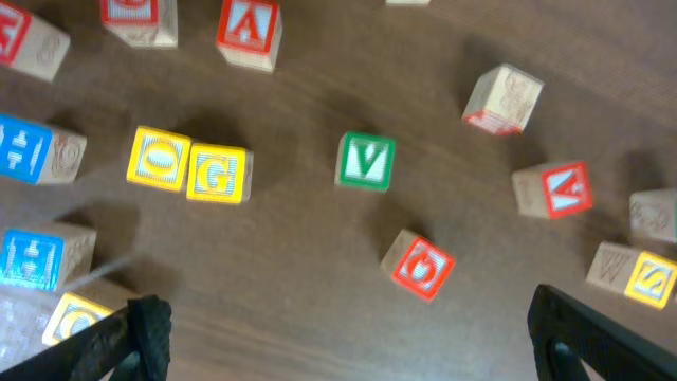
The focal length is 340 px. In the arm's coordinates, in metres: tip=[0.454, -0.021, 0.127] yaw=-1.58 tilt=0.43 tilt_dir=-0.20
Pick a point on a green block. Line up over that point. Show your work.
Green block: at (365, 162)
Going straight down, the gripper lands at: (320, 232)
Error right in the image: about 0.025 m
Error up in the image: about 0.047 m
Image right, in the arm's axes = (cos(yaw), sin(yaw)) = (cos(-1.58), sin(-1.58)) = (-0.009, -1.000)
Image up, in the arm's axes = (-sin(yaw), cos(yaw)) = (1.000, -0.009)
Move = error right * image right + error up * image up = 0.025 * (-0.009, -1.000) + 0.047 * (1.000, -0.009) = (0.047, -0.025) m
New position = tip + move = (0.454, -0.021) + (0.047, -0.025) = (0.501, -0.046) m
Distance to move = sqrt(0.047^2 + (-0.025)^2) = 0.053 m
Lined up to begin with (within 0.02 m)? 0.053 >= 0.02, so no
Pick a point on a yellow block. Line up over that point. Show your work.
Yellow block: at (159, 160)
Going straight down, the gripper lands at: (320, 232)
Error right in the image: about -0.093 m
Error up in the image: about 0.047 m
Image right, in the arm's axes = (cos(yaw), sin(yaw)) = (cos(-1.58), sin(-1.58)) = (-0.009, -1.000)
Image up, in the arm's axes = (-sin(yaw), cos(yaw)) = (1.000, -0.009)
Move = error right * image right + error up * image up = -0.093 * (-0.009, -1.000) + 0.047 * (1.000, -0.009) = (0.048, 0.093) m
New position = tip + move = (0.454, -0.021) + (0.048, 0.093) = (0.502, 0.072) m
Distance to move = sqrt(0.048^2 + 0.093^2) = 0.105 m
Lined up to begin with (within 0.02 m)? 0.105 >= 0.02, so no
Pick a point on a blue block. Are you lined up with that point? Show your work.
Blue block: at (32, 254)
Going straight down, the gripper lands at: (320, 232)
Error right in the image: about -0.164 m
Error up in the image: about -0.008 m
Image right, in the arm's axes = (cos(yaw), sin(yaw)) = (cos(-1.58), sin(-1.58)) = (-0.009, -1.000)
Image up, in the arm's axes = (-sin(yaw), cos(yaw)) = (1.000, -0.009)
Move = error right * image right + error up * image up = -0.164 * (-0.009, -1.000) + (-0.008) * (1.000, -0.009) = (-0.007, 0.164) m
New position = tip + move = (0.454, -0.021) + (-0.007, 0.164) = (0.447, 0.143) m
Distance to move = sqrt((-0.007)^2 + 0.164^2) = 0.164 m
Lined up (within 0.02 m)? 0.164 >= 0.02, so no
